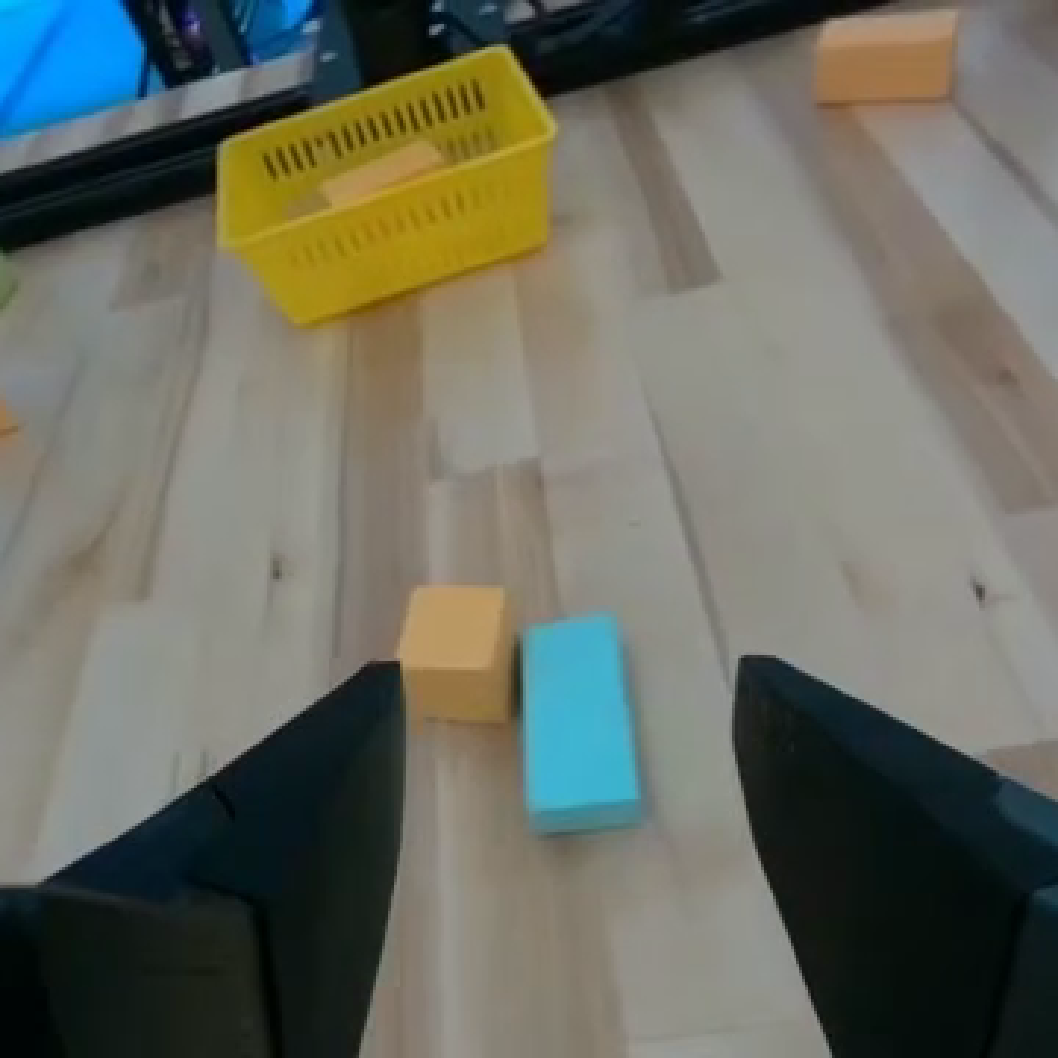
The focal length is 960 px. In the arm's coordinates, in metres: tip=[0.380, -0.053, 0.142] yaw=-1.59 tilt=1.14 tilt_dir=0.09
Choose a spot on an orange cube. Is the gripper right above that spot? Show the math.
Orange cube: pixel (456, 648)
Spot straight below the gripper: below the image
Error right in the image ≈ -0.045 m
Error up in the image ≈ 0.105 m
Image right, in the arm's axes = (cos(yaw), sin(yaw)) = (cos(-1.59), sin(-1.59)) = (-0.019, -1.000)
Image up, in the arm's axes = (-sin(yaw), cos(yaw)) = (1.000, -0.019)
Move = error right × image right + error up × image up = -0.045 × (-0.019, -1.000) + 0.105 × (1.000, -0.019) = (0.106, 0.043) m
Target = tip + move = (0.380, -0.053) + (0.106, 0.043) = (0.486, -0.010) m
Distance to move = √(0.106² + 0.043²) = 0.114 m
Lined up (within 0.02 m)? 0.114 ≥ 0.02, so no
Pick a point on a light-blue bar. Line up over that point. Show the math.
Light-blue bar: pixel (580, 721)
Spot straight below the gripper: below the image
Error right in the image ≈ -0.014 m
Error up in the image ≈ 0.085 m
Image right, in the arm's axes = (cos(yaw), sin(yaw)) = (cos(-1.59), sin(-1.59)) = (-0.019, -1.000)
Image up, in the arm's axes = (-sin(yaw), cos(yaw)) = (1.000, -0.019)
Move = error right × image right + error up × image up = -0.014 × (-0.019, -1.000) + 0.085 × (1.000, -0.019) = (0.085, 0.012) m
Target = tip + move = (0.380, -0.053) + (0.085, 0.012) = (0.465, -0.041) m
Distance to move = √(0.085² + 0.012²) = 0.086 m
Lined up before moving (within 0.02 m)? 0.086 ≥ 0.02, so no
